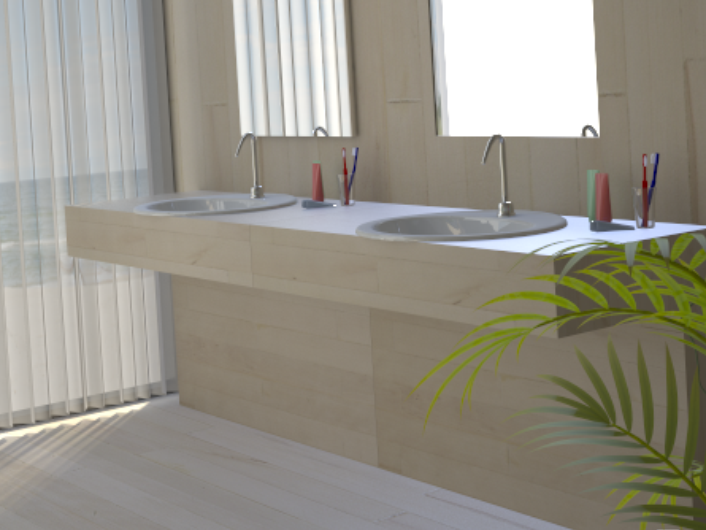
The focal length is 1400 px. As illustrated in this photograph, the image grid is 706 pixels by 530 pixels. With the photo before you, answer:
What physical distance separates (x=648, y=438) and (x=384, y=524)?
2.02 meters

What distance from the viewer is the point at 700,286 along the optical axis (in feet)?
5.38

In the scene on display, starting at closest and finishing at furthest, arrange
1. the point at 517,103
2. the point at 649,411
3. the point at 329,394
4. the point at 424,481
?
1. the point at 649,411
2. the point at 517,103
3. the point at 424,481
4. the point at 329,394

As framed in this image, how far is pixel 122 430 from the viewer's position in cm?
492

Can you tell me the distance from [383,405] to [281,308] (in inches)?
22.5

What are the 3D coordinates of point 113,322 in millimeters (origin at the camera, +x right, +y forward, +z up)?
(-858, 5124, -203)

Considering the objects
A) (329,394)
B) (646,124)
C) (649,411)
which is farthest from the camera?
(329,394)

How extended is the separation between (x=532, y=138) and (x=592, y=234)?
1.75 ft

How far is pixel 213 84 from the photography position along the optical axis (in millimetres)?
5032

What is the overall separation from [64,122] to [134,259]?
2.33ft

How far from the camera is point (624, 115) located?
3.45 m

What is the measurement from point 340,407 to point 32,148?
1.44 metres

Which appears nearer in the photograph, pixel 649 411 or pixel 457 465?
pixel 649 411

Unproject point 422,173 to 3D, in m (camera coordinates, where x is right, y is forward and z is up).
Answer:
(0.21, 4.13, 0.27)

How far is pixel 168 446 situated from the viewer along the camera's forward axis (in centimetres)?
467

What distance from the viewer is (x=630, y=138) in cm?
345

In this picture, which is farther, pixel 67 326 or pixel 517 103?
pixel 67 326

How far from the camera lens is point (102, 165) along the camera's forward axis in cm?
505

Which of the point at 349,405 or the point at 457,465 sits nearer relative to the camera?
the point at 457,465

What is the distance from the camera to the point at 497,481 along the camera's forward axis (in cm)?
383

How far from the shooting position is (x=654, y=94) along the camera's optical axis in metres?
3.36

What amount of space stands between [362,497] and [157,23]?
6.68 feet

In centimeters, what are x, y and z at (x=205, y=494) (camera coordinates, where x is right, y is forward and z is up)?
(-42, 413, -65)
